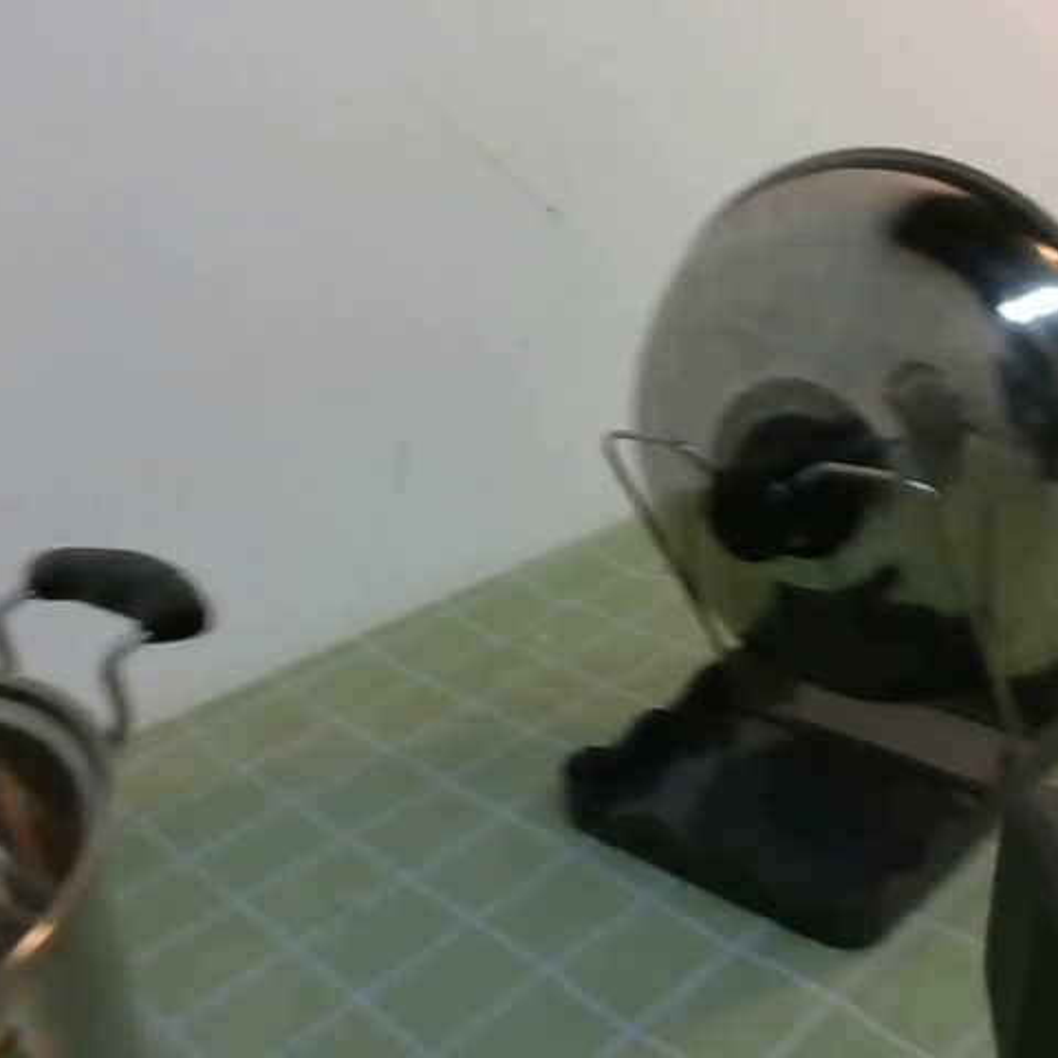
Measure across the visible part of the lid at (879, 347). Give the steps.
Actual size ≈ 19.7 cm
Endpoints: (838, 155), (954, 691)
Size in pixels = sqrt((954 - 838)^2 + (691 - 155)^2) = 548 px
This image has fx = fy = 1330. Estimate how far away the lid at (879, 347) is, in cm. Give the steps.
Depth = focal length * actual size / size in pixels = 1330 * 19.7 / 548 = 47.8 cm
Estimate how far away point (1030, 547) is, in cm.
44.9
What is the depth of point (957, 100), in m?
0.91
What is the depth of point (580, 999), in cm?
44.4
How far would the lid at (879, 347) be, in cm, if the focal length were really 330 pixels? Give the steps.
Depth = focal length * actual size / size in pixels = 330 * 19.7 / 548 = 11.9 cm
